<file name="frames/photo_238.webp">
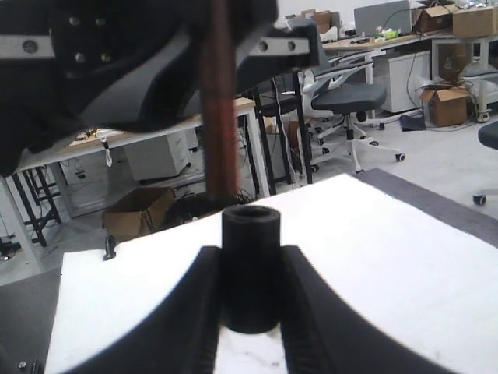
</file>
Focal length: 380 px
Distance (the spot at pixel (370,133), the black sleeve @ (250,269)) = 11 ft
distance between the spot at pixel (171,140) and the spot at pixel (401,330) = 9 ft
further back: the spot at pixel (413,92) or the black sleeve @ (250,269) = the spot at pixel (413,92)
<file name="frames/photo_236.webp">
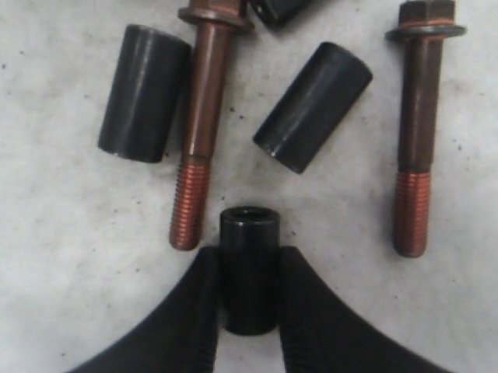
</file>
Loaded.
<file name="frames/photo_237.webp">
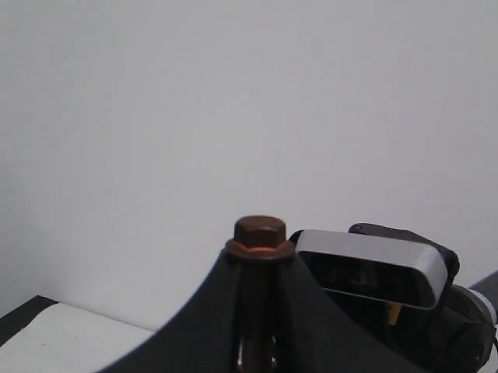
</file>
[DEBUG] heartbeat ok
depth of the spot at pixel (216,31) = 2 ft
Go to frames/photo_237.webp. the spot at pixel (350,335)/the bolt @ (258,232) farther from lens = the bolt @ (258,232)
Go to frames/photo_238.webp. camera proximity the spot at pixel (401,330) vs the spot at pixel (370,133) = the spot at pixel (401,330)
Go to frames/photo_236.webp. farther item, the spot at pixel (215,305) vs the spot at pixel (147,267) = the spot at pixel (147,267)
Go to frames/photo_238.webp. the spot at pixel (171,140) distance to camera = 10 ft
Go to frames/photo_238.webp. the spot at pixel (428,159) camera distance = 8 ft
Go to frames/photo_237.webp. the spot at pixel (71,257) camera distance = 2 ft
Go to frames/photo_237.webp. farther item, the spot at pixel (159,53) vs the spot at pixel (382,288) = the spot at pixel (159,53)
